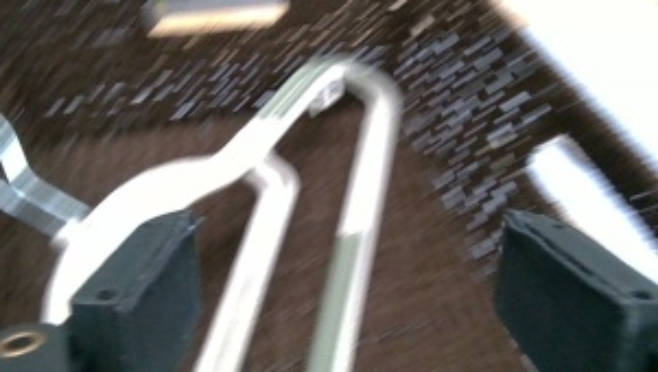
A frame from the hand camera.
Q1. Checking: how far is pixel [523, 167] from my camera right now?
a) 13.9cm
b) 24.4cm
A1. b

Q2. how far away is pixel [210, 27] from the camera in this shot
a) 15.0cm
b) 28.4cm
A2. b

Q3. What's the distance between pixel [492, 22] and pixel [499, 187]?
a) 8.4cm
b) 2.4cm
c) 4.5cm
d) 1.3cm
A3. a

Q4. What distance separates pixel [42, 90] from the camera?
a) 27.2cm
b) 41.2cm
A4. a

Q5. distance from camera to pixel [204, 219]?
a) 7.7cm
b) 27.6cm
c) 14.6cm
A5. b

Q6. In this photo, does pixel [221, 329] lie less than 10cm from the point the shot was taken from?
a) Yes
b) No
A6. b

